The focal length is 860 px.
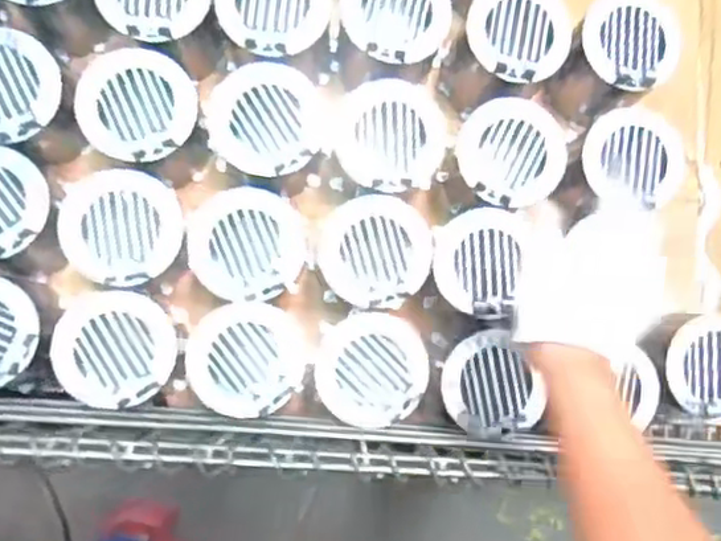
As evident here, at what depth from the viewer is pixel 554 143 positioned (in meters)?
0.70

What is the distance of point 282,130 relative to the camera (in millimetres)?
695

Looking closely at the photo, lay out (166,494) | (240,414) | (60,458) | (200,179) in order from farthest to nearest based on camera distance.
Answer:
(166,494) → (200,179) → (240,414) → (60,458)

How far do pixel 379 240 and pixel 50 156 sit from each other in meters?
0.31

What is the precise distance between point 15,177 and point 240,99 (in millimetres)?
177

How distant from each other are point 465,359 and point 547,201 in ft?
0.47

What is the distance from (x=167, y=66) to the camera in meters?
0.69

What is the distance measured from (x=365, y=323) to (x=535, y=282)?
0.459 ft

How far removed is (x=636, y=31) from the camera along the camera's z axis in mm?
706

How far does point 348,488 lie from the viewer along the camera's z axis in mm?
1047

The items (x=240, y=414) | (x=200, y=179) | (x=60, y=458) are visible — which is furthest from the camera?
(x=200, y=179)

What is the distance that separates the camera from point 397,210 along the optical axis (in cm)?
68.8

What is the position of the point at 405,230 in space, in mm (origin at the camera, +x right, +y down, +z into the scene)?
(37, -32, 690)

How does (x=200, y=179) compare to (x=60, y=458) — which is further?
(x=200, y=179)

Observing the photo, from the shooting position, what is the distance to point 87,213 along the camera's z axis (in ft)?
2.24

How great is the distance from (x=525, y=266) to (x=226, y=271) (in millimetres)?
237

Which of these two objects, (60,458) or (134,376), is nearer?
(60,458)

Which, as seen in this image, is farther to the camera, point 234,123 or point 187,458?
point 234,123

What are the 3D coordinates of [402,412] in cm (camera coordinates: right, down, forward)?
(3.5, 11.2, 68.0)

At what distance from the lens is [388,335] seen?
0.68 meters

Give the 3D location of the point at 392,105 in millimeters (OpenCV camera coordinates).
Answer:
(27, -132, 689)

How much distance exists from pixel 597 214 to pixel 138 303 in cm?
36.6

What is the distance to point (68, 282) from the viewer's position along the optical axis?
2.579ft
